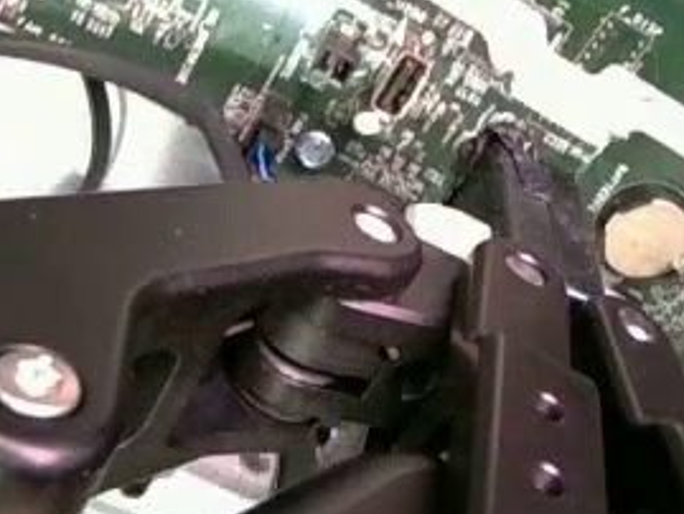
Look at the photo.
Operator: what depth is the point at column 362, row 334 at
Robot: 0.116 meters
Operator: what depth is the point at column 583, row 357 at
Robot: 0.126 meters
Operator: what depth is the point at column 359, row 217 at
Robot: 0.119 meters
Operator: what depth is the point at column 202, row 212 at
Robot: 0.106 meters
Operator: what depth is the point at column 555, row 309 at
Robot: 0.122 meters
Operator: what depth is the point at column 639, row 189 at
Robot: 0.213 meters
